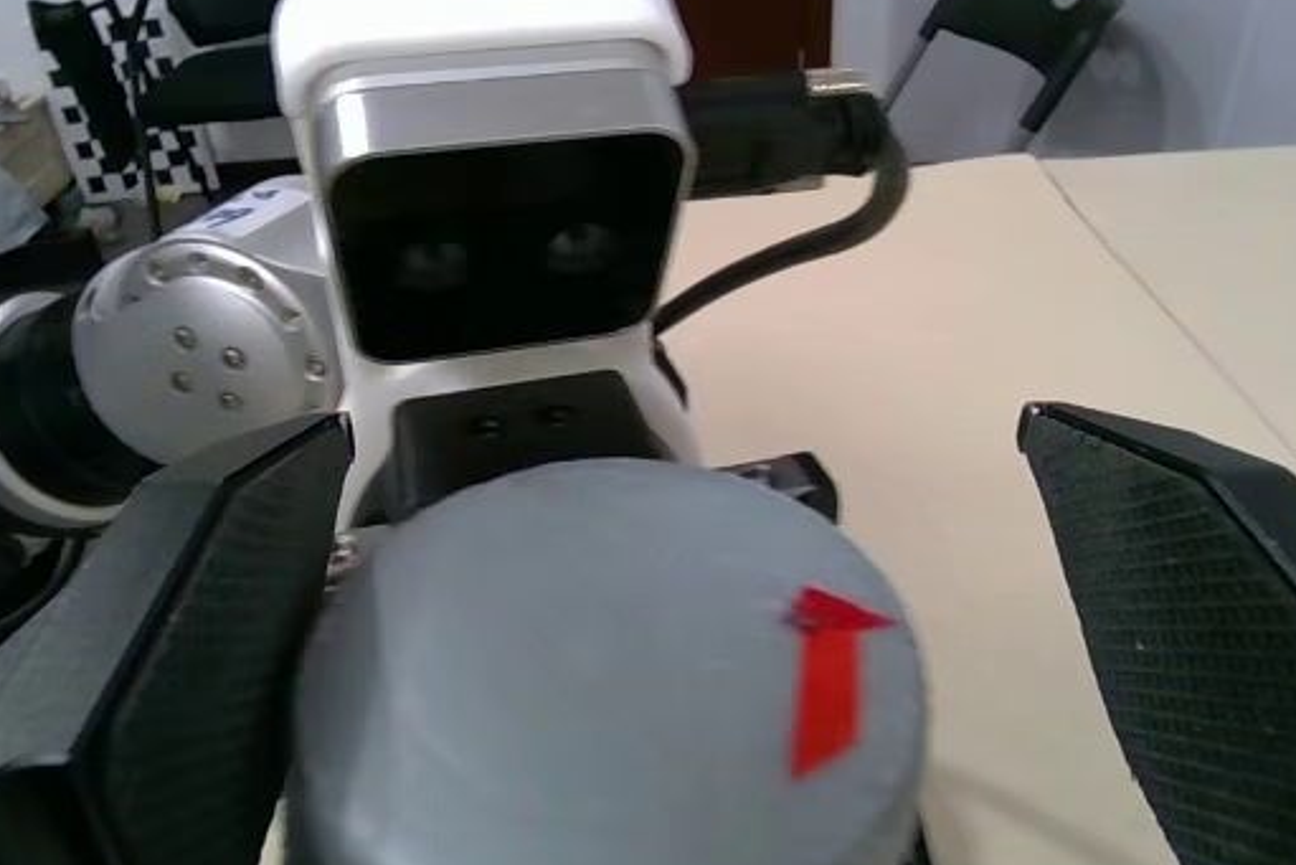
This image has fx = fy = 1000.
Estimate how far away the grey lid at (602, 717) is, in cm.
7.7
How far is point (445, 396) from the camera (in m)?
0.140
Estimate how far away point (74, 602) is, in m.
0.063
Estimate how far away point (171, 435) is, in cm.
23.8
